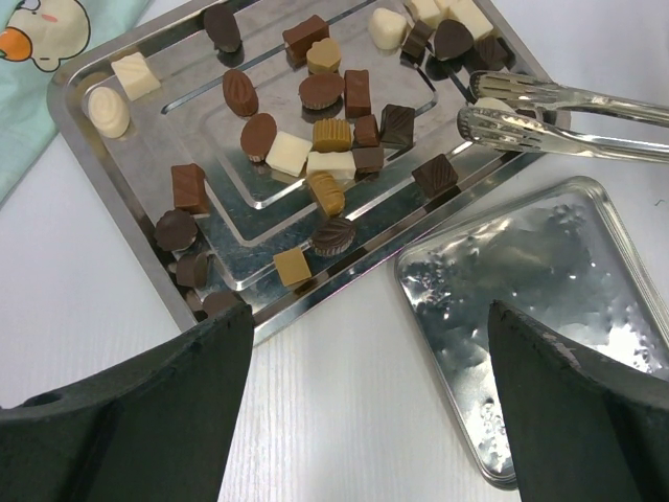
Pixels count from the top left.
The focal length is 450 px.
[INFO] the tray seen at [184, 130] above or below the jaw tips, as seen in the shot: Above.
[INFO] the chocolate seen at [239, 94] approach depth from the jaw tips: 229 mm.
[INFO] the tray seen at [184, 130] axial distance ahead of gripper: 212 mm.
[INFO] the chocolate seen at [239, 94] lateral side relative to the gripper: Left.
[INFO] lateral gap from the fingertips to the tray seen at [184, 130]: 142 mm left.
